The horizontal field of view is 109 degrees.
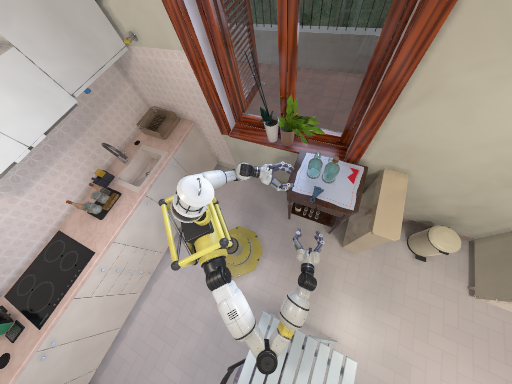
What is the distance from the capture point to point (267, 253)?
2.211 metres

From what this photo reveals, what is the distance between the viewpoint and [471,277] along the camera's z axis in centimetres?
182.5

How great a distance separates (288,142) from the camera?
5.717 ft

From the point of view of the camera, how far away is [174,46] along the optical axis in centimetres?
133.6

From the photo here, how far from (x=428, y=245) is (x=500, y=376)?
111.3 centimetres

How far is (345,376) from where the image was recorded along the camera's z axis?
44.89 inches

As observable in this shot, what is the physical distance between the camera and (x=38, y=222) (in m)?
1.588

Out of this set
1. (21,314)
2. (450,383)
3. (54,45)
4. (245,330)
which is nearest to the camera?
(245,330)

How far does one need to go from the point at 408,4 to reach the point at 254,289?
2407mm

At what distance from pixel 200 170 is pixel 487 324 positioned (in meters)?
3.310

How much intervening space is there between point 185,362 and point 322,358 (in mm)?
1492

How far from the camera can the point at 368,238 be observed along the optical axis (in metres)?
1.532

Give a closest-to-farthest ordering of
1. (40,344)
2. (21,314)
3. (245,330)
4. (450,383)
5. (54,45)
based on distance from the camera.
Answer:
(245,330), (54,45), (40,344), (21,314), (450,383)

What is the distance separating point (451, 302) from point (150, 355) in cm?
307.4

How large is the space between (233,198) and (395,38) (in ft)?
7.017

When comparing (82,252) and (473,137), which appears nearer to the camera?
(473,137)

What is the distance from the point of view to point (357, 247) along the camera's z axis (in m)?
1.863

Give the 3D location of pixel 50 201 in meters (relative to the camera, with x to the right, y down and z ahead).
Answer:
(-1.809, 0.084, 1.618)

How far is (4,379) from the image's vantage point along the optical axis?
124.8 centimetres

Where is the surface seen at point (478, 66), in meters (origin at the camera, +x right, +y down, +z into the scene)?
(0.970, -0.547, 0.802)

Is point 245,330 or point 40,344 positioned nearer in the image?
point 245,330

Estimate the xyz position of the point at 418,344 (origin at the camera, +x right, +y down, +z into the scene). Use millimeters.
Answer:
(1482, 1390, 1676)

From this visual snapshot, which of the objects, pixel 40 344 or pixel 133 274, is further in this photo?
pixel 133 274
